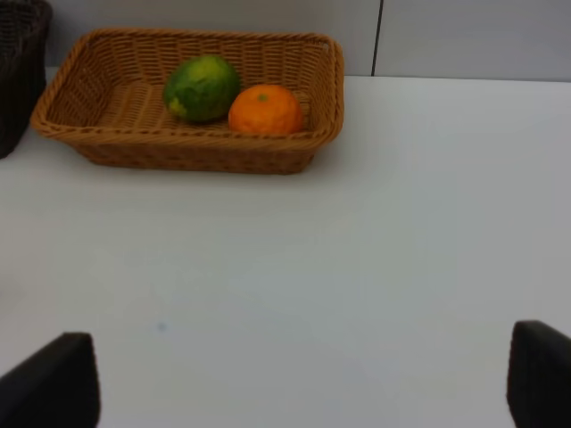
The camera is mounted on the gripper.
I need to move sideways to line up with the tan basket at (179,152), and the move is 10.5 cm to the left.
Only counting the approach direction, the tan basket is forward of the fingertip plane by 41.0 cm.
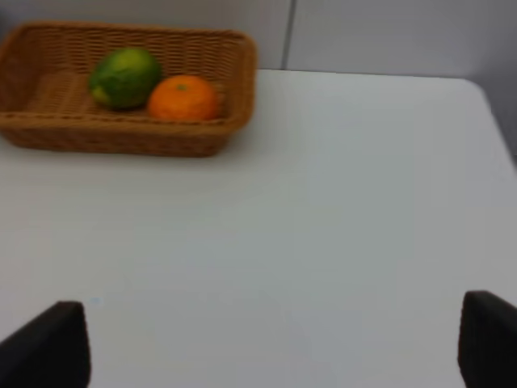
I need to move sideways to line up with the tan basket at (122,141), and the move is 14.7 cm to the left.
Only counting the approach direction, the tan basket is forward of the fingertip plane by 40.5 cm.
